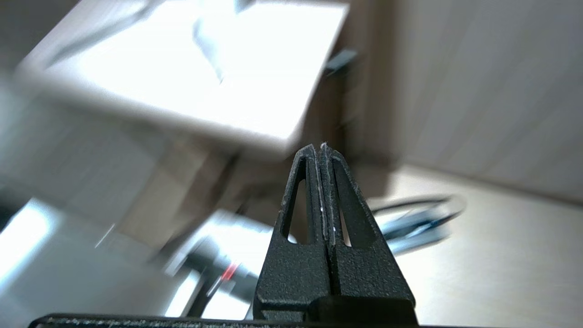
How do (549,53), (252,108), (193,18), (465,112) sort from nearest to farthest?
(252,108) → (193,18) → (549,53) → (465,112)

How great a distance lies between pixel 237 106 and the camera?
37.7 cm

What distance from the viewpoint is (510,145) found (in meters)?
0.784

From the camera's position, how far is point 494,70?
607mm

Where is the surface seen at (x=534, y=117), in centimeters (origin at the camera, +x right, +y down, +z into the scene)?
(56.9, -10.7, 68.2)

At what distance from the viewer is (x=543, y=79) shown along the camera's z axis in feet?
1.945

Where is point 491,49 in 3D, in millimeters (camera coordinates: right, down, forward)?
(395, -224, 575)

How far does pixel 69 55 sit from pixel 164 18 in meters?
0.158

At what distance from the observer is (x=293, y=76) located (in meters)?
0.391

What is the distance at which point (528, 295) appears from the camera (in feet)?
3.013

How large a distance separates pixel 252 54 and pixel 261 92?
7.4 centimetres

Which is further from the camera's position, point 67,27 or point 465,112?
point 465,112

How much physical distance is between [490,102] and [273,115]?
586 millimetres

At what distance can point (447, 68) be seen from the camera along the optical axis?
0.634 m

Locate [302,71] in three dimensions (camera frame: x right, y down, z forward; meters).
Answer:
(0.015, -0.122, 0.394)

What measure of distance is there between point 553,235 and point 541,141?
0.447 m

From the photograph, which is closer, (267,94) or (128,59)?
(267,94)

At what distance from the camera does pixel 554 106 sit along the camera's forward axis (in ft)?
2.117

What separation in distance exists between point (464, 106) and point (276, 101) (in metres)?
0.564

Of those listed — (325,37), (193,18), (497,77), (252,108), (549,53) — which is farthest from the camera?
(497,77)

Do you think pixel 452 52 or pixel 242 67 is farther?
pixel 452 52

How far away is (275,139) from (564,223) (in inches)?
45.29

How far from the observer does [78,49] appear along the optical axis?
0.467 meters
